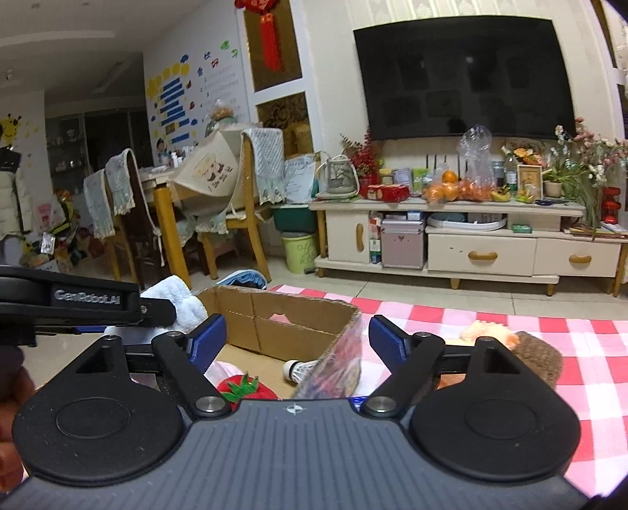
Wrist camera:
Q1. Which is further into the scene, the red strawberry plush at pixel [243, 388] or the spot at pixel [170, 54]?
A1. That would be the spot at pixel [170, 54].

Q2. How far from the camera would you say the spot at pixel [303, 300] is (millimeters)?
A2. Around 298 millimeters.

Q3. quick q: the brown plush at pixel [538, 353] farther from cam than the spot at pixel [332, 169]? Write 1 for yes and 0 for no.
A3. 0

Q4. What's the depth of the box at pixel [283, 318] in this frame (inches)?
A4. It's about 12.6 inches away.

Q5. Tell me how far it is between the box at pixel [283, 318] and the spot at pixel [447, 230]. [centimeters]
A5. Approximately 104.4 centimeters.

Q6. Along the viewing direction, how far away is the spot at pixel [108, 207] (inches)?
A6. I'd say 60.3 inches.

